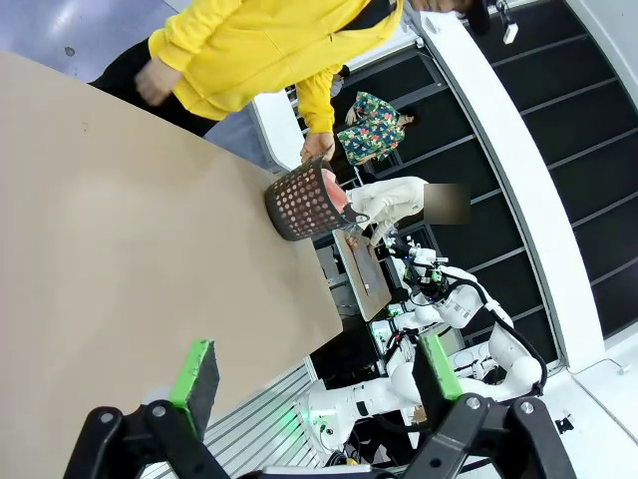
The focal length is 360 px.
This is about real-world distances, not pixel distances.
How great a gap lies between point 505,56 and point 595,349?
4.252m

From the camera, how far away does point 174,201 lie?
2.131ft

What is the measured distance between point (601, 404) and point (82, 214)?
4422 mm

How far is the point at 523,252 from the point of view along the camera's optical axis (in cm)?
443.3

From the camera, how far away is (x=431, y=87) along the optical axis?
485.2cm

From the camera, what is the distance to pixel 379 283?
2749 millimetres

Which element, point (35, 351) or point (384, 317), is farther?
point (384, 317)

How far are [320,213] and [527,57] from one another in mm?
5028

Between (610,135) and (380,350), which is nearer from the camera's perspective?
(380,350)

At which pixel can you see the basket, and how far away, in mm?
(301, 205), 997 mm

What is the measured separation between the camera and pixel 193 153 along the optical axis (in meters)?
0.778

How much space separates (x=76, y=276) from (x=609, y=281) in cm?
537.3

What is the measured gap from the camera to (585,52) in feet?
12.178

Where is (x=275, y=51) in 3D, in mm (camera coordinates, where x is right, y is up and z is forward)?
(-99, 449, 752)

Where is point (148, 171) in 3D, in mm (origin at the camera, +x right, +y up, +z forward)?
(-309, 135, 599)

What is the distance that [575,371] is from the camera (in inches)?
149.00

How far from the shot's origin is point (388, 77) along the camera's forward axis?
5121mm

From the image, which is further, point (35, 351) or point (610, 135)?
point (610, 135)
